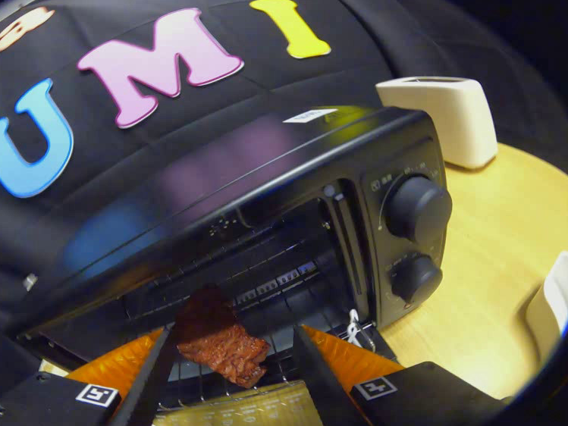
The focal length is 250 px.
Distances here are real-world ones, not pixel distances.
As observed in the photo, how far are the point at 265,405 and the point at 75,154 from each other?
2.195ft

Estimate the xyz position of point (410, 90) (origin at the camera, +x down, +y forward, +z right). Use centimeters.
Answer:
(-22.8, 31.7, 22.1)

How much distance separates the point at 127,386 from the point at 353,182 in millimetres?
131

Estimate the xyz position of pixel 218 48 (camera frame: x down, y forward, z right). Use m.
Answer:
(-0.484, 0.482, -0.128)

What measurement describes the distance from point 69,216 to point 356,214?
2.175 feet

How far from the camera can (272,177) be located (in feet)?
0.282

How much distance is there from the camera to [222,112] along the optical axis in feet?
1.785

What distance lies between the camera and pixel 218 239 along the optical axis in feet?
0.273

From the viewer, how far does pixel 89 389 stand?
4.3 cm

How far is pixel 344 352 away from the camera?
10.0cm

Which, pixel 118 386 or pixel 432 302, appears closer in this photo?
pixel 118 386

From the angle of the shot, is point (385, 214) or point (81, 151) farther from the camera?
point (81, 151)

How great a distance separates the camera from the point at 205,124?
21.22 inches

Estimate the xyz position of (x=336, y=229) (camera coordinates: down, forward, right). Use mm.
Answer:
(8, 111, 24)

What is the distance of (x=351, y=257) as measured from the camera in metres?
0.123

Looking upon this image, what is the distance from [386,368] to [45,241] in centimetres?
75.1

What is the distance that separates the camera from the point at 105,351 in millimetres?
149

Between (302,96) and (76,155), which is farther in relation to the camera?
(302,96)

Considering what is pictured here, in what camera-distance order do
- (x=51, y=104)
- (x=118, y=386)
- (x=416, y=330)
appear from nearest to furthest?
(x=118, y=386)
(x=416, y=330)
(x=51, y=104)

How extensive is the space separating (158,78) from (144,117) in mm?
123

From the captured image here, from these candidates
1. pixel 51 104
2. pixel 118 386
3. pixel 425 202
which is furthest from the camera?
pixel 51 104

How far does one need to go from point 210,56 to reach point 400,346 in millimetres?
709

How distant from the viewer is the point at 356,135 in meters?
0.093
